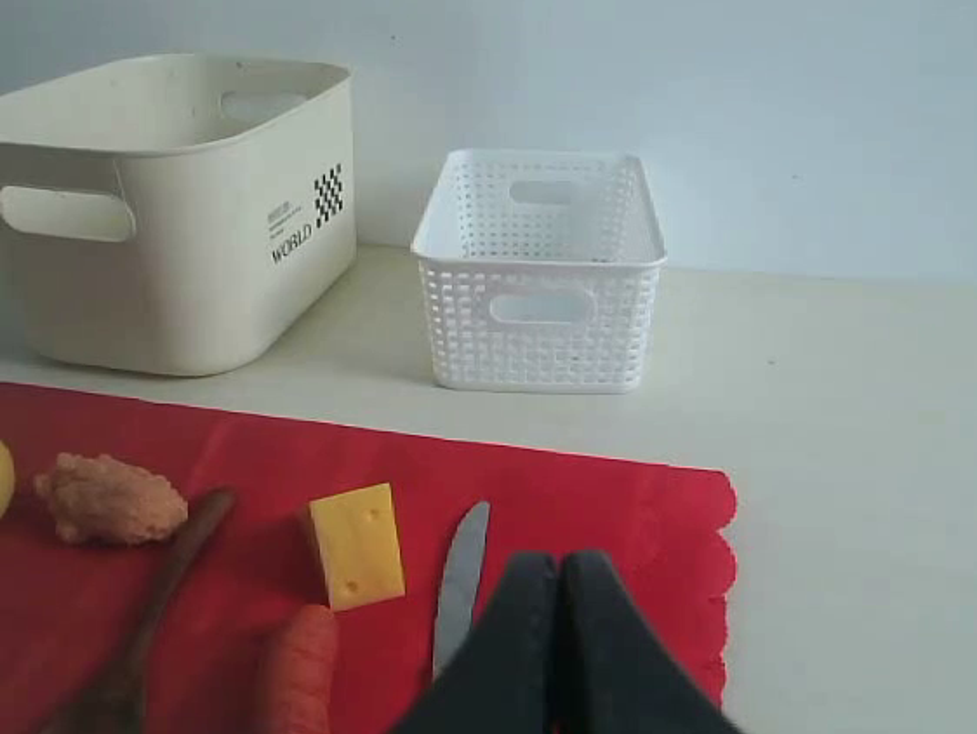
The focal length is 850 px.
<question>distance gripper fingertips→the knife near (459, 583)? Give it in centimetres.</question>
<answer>26.3 cm</answer>
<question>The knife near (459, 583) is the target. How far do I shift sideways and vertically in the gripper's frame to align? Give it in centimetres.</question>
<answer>left: 3.9 cm; down: 14.1 cm</answer>
